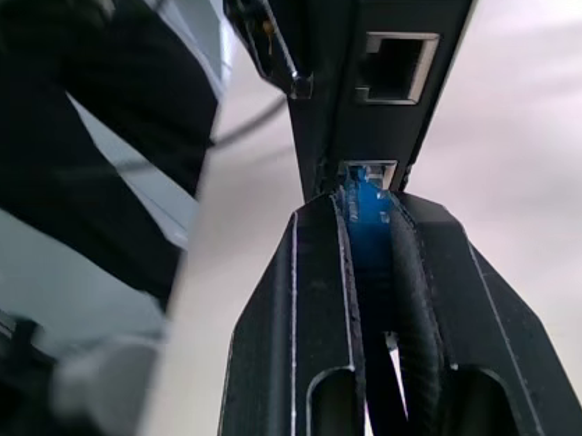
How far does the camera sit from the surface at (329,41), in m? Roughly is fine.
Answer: Close to 0.09 meters.
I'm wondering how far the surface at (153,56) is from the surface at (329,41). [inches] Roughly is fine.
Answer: My estimate is 31 inches.
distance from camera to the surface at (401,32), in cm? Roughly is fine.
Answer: 8 centimeters or so.
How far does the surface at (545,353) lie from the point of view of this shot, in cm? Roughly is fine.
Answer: It's roughly 6 centimeters from the lens.
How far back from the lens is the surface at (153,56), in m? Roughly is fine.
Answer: Depth: 0.82 meters.
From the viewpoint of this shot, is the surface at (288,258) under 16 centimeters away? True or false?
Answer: true
